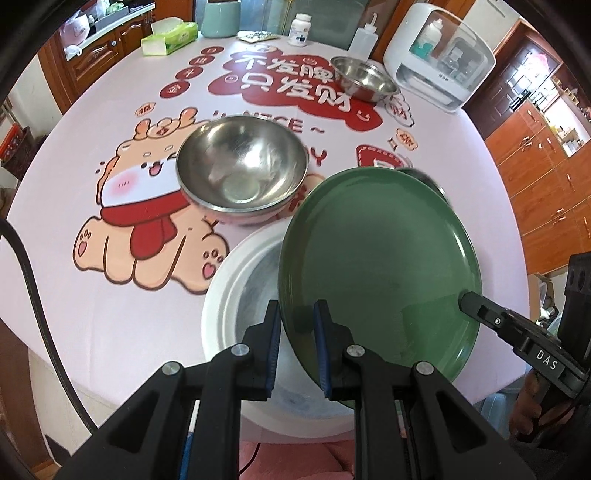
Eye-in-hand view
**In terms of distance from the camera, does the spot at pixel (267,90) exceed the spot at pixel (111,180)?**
Yep.

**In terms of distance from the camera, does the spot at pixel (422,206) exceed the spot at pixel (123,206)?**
Nope.

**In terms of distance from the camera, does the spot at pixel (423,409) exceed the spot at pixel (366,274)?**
Nope.

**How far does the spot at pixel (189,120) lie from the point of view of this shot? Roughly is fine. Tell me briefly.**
The spot at pixel (189,120) is at a depth of 271mm.

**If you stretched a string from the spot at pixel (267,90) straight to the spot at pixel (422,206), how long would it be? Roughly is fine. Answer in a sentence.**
The direct distance between the spot at pixel (267,90) and the spot at pixel (422,206) works out to 328mm.

